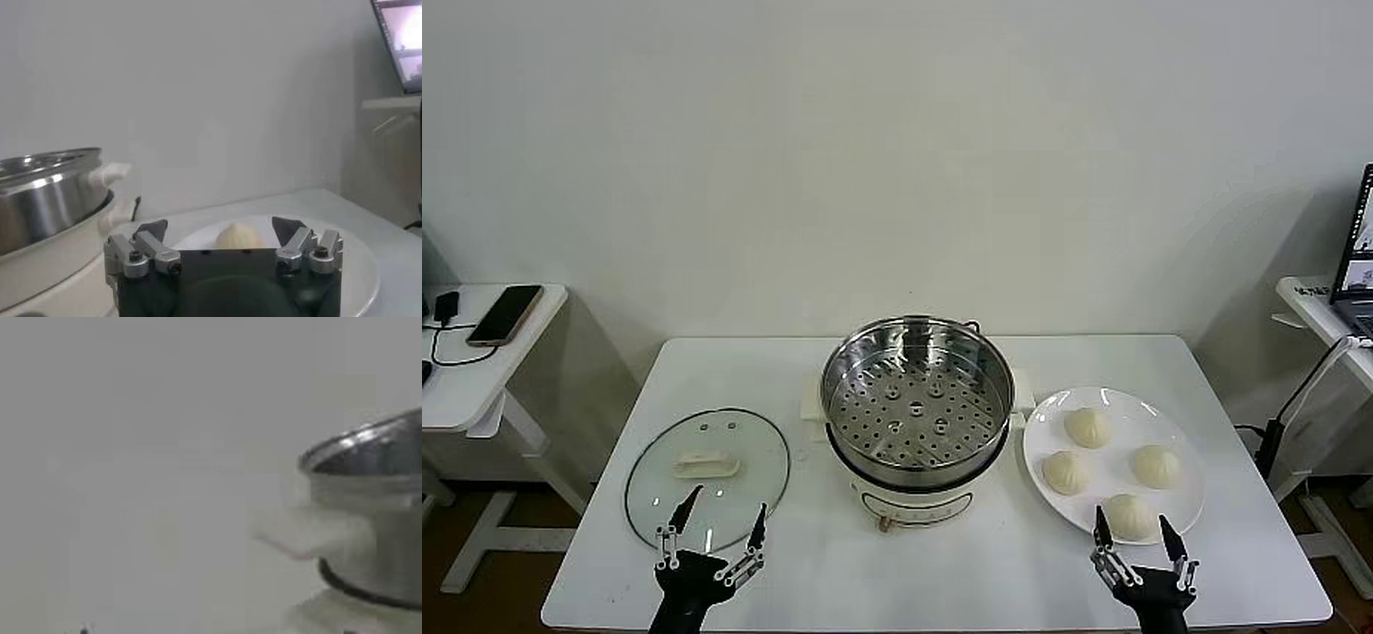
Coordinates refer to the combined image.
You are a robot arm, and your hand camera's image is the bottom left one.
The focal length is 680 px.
The camera sees pixel (7, 573) at a depth of 680 mm.
The distance between the lens and pixel (326, 610) is 401 mm.
Pixel (208, 517) sits 707 mm from the camera.
